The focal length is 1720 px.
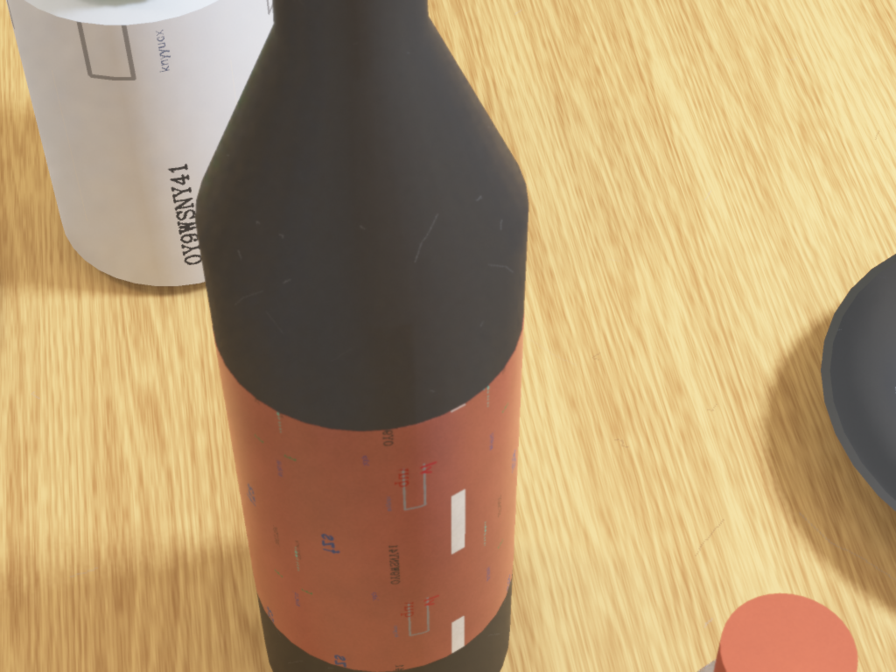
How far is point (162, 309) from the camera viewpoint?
0.619 metres

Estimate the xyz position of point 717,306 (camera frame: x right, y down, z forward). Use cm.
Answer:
(9.7, -1.1, 61.9)

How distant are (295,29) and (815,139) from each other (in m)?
0.380

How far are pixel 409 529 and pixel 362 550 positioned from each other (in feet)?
0.046

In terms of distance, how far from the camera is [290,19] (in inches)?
13.31

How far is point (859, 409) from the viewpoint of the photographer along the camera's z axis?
0.569 m

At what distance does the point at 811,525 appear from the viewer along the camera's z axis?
557 mm

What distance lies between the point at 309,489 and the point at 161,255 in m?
0.211

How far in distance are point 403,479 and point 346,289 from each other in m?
0.066

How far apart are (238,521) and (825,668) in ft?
0.784

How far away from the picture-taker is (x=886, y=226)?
0.645m

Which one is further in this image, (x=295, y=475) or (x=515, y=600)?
(x=515, y=600)

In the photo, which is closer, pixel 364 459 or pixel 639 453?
pixel 364 459

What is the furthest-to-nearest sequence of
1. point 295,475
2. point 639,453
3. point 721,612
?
1. point 639,453
2. point 721,612
3. point 295,475

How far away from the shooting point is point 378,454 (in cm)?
40.2

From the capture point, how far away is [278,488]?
42.4cm

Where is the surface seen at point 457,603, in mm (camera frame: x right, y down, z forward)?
(2, 72, 464)

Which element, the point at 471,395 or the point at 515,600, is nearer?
the point at 471,395

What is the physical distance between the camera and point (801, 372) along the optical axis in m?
0.599

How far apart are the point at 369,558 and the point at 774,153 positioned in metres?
0.306

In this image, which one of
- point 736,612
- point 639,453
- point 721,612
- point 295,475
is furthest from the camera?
point 639,453

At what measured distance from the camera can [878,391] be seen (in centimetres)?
58.1

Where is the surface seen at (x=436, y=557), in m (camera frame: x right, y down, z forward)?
(-0.003, 0.057, 0.441)
